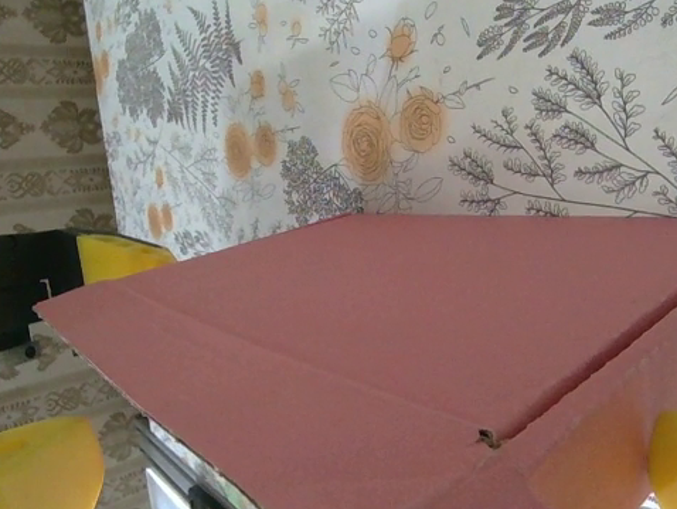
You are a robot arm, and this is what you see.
Depth reading at the box at x=391, y=342? 11.1 cm.
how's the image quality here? a bit soft and grainy, but readable
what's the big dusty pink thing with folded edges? It looks like a cardboard box.
Say whether the spot at x=17, y=349 sits closer to the lens than the spot at x=611, y=227 does. Answer yes or no. No.
Identify the one closer to the camera: the spot at x=594, y=465 or the spot at x=177, y=498. The spot at x=594, y=465.
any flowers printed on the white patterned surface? Yes, there are orange roses printed on it.
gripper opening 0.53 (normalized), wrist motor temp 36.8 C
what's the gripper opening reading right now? The gripper opening reads 0.53 normalized.
